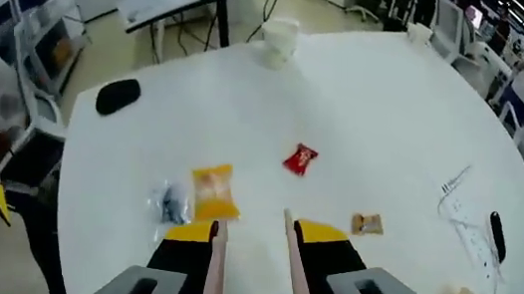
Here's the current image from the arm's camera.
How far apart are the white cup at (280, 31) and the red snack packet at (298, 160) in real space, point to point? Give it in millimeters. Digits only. 238
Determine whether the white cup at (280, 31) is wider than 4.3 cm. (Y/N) Y
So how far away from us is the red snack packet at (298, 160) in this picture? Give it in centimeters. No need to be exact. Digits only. 27
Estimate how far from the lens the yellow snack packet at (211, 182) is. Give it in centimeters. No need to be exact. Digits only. 23
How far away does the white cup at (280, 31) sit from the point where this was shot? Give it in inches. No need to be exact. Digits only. 14
